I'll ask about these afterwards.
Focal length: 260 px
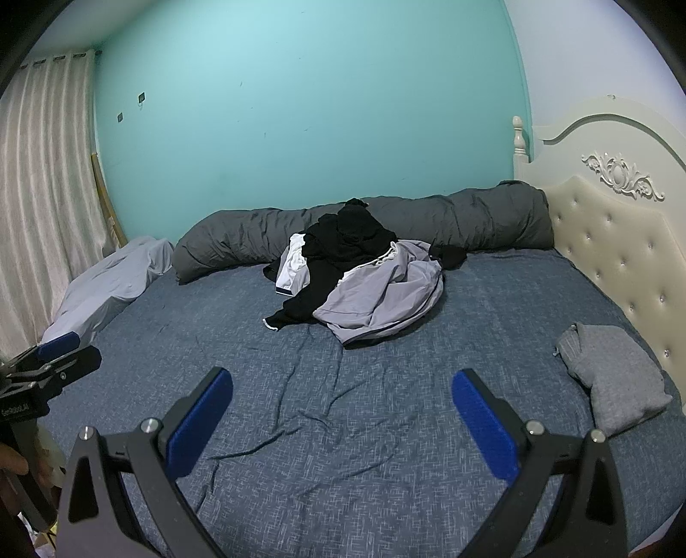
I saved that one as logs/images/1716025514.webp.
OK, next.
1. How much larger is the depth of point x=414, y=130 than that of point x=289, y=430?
Approximately 60.7 cm
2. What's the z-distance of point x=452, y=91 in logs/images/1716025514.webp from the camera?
Approximately 92.7 cm
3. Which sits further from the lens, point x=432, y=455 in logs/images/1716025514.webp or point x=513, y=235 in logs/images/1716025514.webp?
Point x=513, y=235 in logs/images/1716025514.webp
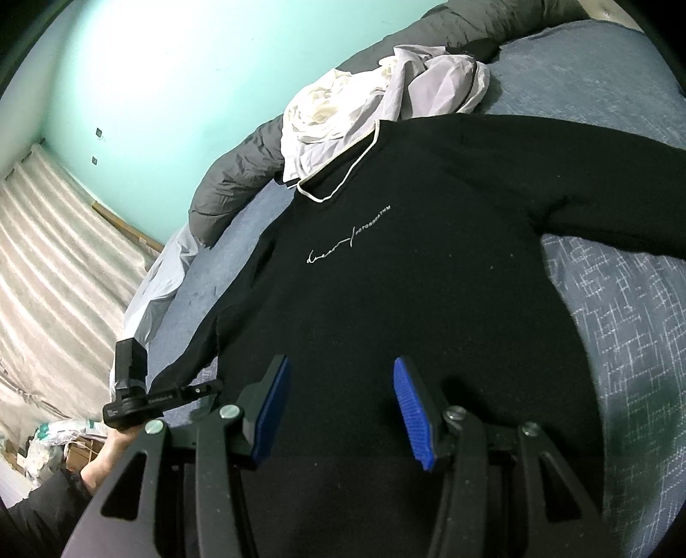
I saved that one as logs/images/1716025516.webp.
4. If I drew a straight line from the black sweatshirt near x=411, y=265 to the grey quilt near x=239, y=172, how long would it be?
Approximately 89.2 cm
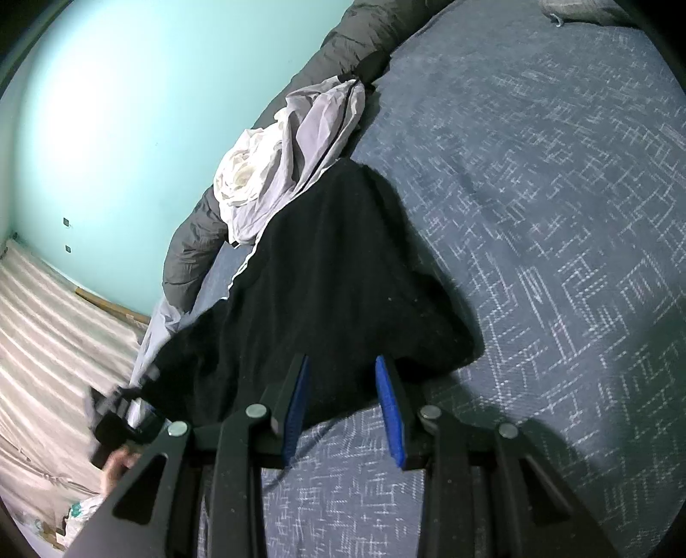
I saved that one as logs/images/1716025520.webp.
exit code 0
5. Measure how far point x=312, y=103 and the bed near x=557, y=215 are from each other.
Approximately 55.4 cm
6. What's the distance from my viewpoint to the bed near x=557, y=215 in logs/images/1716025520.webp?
Approximately 9.6 cm
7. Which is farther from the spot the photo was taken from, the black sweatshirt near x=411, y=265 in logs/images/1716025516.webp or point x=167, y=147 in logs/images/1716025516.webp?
Point x=167, y=147 in logs/images/1716025516.webp
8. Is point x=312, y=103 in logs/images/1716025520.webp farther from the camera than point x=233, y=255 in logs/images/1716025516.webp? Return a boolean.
False
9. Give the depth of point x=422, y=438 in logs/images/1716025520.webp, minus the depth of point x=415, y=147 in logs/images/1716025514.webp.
-105.1 cm
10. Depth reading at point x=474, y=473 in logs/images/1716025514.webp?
Approximately 31.7 cm
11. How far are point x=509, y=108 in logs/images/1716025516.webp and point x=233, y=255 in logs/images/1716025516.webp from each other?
Approximately 68.9 cm
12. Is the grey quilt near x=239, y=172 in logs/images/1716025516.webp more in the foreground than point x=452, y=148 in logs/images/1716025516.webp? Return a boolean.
False
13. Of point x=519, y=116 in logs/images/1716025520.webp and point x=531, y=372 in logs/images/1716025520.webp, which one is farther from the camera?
Point x=519, y=116 in logs/images/1716025520.webp
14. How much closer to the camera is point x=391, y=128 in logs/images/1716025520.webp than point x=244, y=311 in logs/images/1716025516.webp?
7.8 cm
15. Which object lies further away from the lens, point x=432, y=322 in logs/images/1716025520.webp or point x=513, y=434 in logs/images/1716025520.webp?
Point x=432, y=322 in logs/images/1716025520.webp
